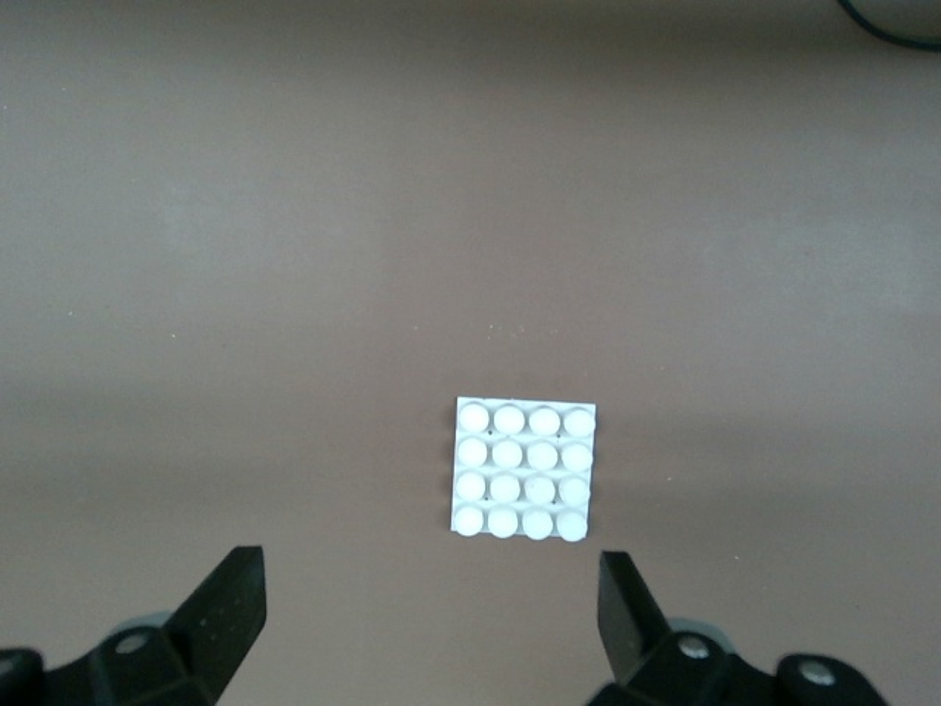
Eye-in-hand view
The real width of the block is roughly 12.4 centimeters.
